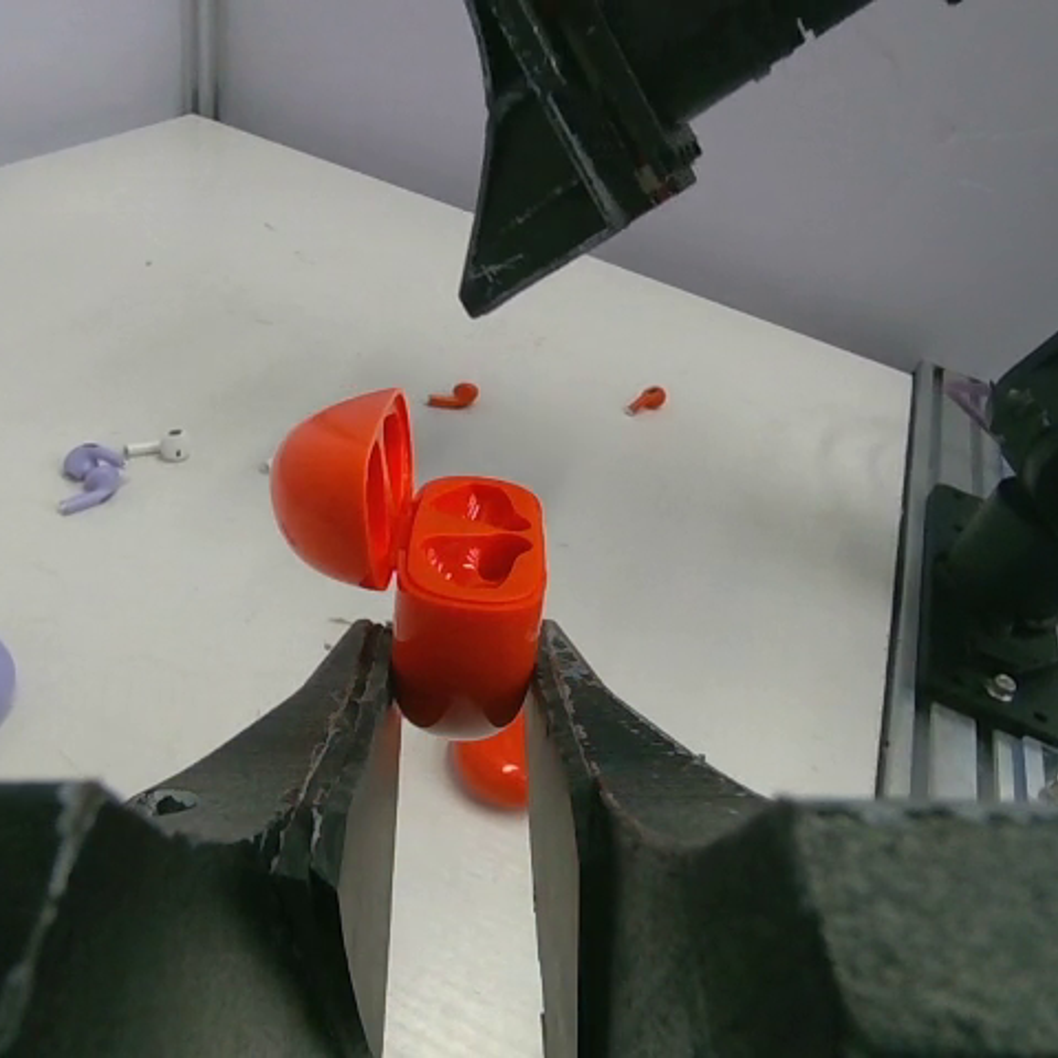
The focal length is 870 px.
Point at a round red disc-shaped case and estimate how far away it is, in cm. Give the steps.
Pixel: (466, 541)
Opposite edges: (336, 405), (526, 689)
Size in pixels = √((526 - 336)² + (689 - 405)²) = 342 px
Actual size ≈ 4.8 cm
Depth = focal length · actual size / size in pixels = 870 · 4.8 / 342 = 12.2 cm
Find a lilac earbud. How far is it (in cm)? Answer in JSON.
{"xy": [102, 479], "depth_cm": 41.0}
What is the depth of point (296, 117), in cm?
83.6
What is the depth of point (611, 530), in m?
0.463
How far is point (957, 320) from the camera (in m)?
0.691
